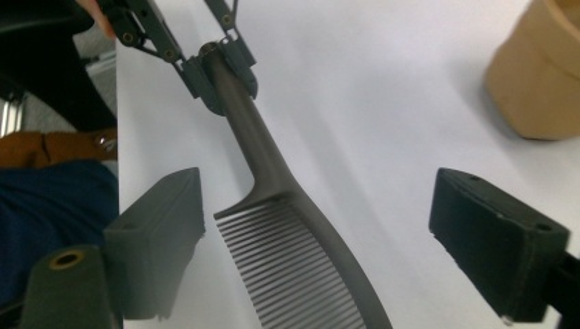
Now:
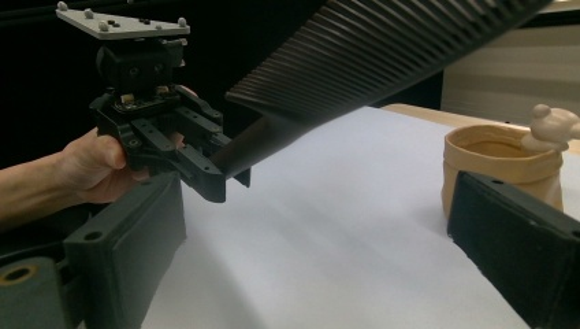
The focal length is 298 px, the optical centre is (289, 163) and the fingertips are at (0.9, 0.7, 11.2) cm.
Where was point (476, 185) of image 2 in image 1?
[453, 181]
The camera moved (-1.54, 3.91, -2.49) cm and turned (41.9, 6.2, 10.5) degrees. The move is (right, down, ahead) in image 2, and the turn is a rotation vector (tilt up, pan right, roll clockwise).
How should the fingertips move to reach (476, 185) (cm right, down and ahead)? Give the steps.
Match in image 1: (453, 181)
Lens distortion: small
With the camera's turn undone = (453, 181) rotated by (-41.9, -6.2, -10.5) degrees = (484, 407)
Disparity in y = 407 - 185 = 222 px
Pixels from centre = 407 - 163 = 244 px
Depth = (focal length * move down - pixels from centre * move ahead) / disparity = (298 * 3.91 - 244 * (-2.49)) / 222 = (1165.18 - (-607.56)) / 222 = 1772.74 / 222 = 8.0 cm
Right of the camera = (x - centre x) * depth / focal length = (476 - 289) * 8.0 / 298 = 5.0 cm
Down from the camera = (y - centre y) * depth / focal length = (185 - 163) * 8.0 / 298 = 0.6 cm
Offset = (right, down, depth) - fingertips = (5.0, 0.6, 8.0) - (0.9, 0.7, 11.2) = (4.1, -0.1, -3.2) cm
Between the fingers? maybe
